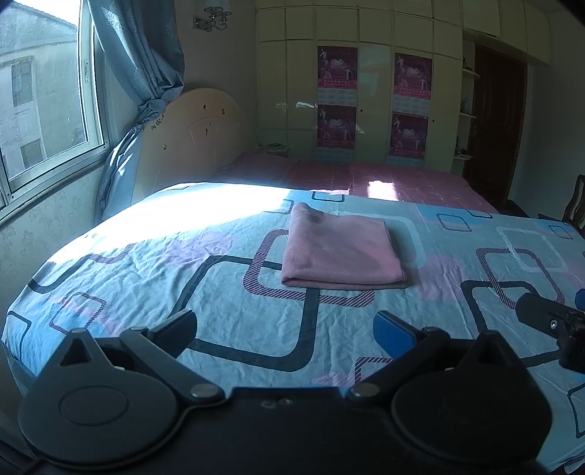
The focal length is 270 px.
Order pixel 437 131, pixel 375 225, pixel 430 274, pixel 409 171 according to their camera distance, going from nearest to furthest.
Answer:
pixel 430 274, pixel 375 225, pixel 409 171, pixel 437 131

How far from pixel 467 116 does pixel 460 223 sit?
2505mm

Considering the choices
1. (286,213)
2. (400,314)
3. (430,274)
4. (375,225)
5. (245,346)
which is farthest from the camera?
(286,213)

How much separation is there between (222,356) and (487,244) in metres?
0.746

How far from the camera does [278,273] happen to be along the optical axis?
1.811 feet

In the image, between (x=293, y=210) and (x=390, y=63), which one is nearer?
(x=293, y=210)

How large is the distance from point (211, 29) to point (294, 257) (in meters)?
1.745

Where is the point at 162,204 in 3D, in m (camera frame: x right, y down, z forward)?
(-0.404, -0.149, 0.819)

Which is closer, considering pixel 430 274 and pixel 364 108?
pixel 430 274

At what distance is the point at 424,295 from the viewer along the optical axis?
1.586 feet

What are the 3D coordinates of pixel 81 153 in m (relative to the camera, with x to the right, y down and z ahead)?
(-0.799, -0.375, 0.789)

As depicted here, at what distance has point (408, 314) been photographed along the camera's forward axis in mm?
447

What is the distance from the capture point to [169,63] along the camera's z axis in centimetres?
90.3

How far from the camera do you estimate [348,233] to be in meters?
0.664

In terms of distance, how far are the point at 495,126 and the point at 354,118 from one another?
1986 millimetres

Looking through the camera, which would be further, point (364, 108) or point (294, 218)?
point (364, 108)

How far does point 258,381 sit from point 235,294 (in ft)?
0.615

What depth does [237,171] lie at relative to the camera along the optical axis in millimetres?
1830

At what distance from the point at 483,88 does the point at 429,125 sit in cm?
116.5

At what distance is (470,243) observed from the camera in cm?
63.7

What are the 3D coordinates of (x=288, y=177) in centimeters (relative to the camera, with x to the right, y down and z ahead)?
(1.2, -51.7, 191.0)

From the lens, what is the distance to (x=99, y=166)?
34.62 inches

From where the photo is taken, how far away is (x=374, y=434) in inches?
1.80
